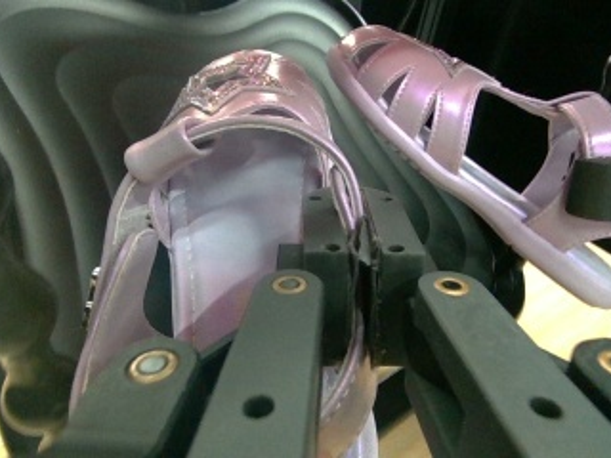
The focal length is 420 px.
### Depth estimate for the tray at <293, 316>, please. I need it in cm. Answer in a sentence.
I can't tell, because I don't see any tray.

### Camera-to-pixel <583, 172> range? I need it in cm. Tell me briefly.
Looks like 15.1 cm.

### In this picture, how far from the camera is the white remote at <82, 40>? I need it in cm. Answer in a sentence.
I can't find the white remote in this picture.

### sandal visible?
Yep.

